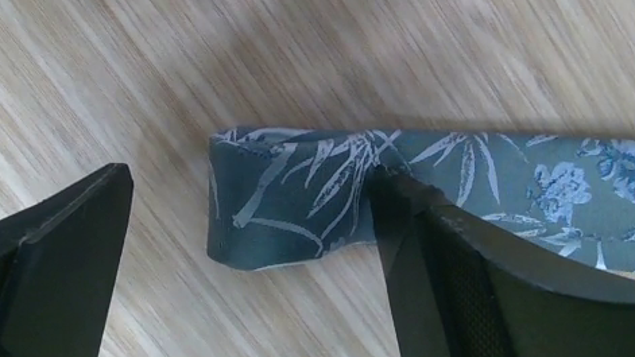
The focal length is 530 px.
With the gripper as reference, the fabric at (x=601, y=202) sits to the right.
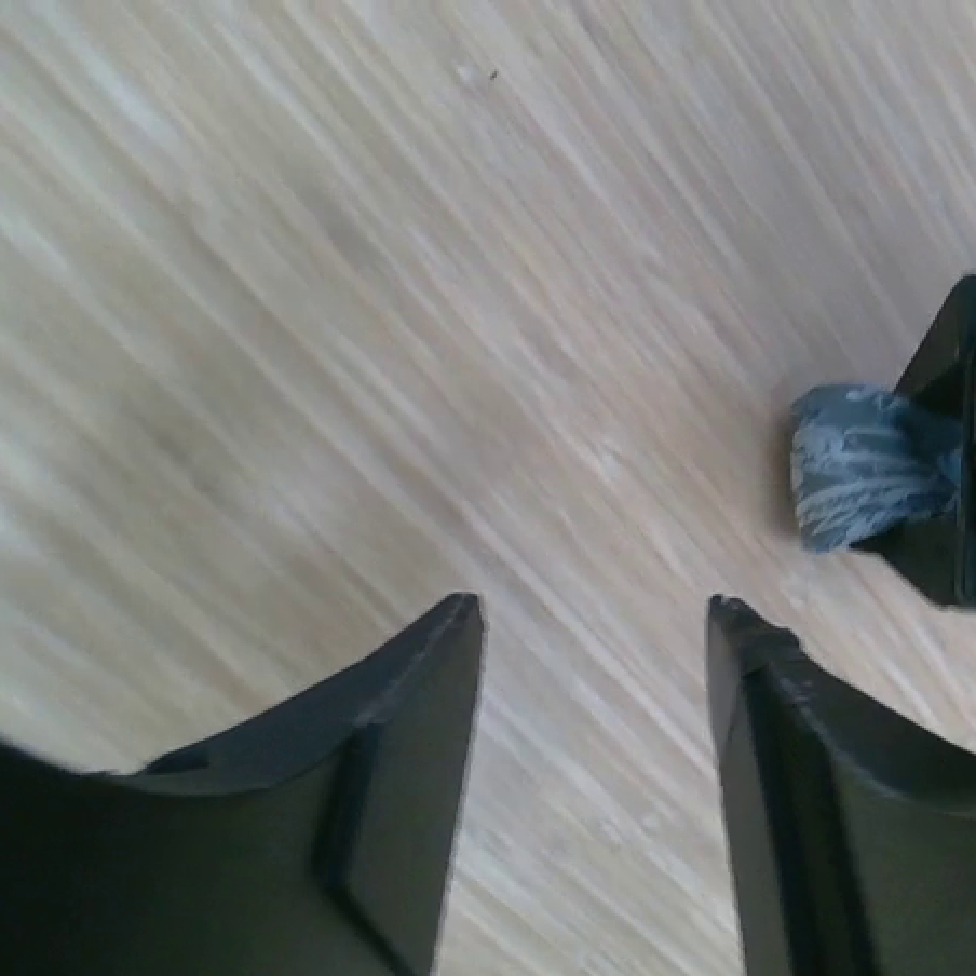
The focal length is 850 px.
With the gripper as reference, the fabric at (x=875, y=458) sits to the right.
